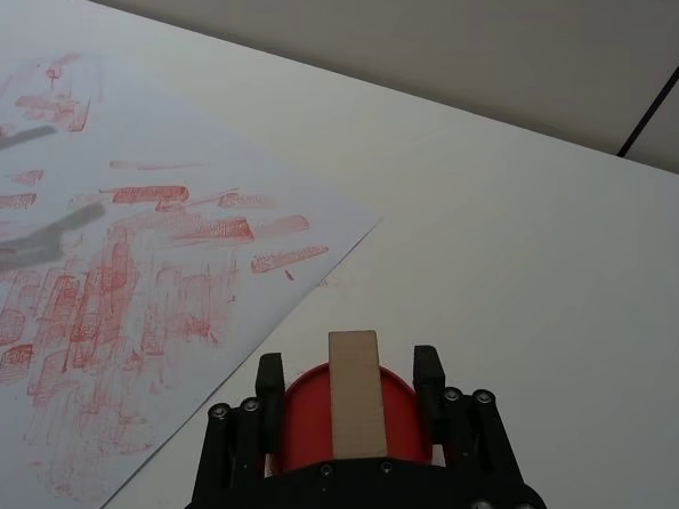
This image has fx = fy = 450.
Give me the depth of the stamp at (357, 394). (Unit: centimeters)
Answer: Approximately 14.4 centimeters.
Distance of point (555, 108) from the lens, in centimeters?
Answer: Point (555, 108) sits about 31.8 centimeters away.
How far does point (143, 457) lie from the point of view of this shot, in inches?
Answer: Its depth is about 6.9 inches.
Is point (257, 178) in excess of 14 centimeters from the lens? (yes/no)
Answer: yes
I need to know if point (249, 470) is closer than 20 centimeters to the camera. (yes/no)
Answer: yes
